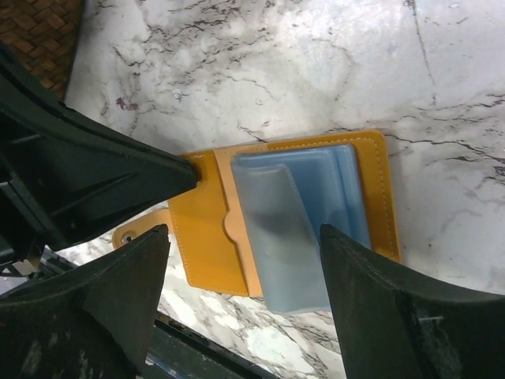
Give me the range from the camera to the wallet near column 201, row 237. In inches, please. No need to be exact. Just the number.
9
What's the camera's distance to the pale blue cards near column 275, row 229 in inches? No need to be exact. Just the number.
6
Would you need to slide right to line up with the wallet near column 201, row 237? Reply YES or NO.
NO
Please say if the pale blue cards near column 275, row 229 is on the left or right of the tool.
right
